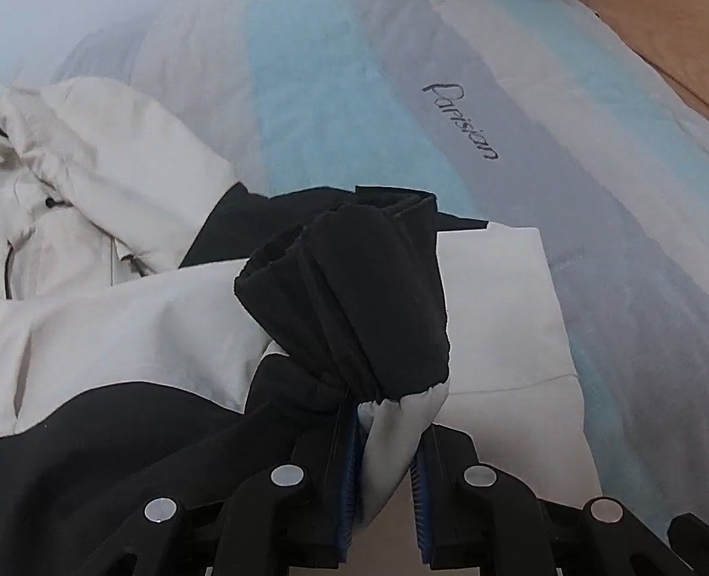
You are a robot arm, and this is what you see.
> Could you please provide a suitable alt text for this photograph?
A robotic gripper holds part of a black and white garment above a bed covering with wavy stripes.
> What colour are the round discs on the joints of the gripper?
Silver-white
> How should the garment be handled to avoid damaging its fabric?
Grip it gently and avoid pulling sharply
> the depth at the surface at (373, 565) in millimetres? Number only.
131
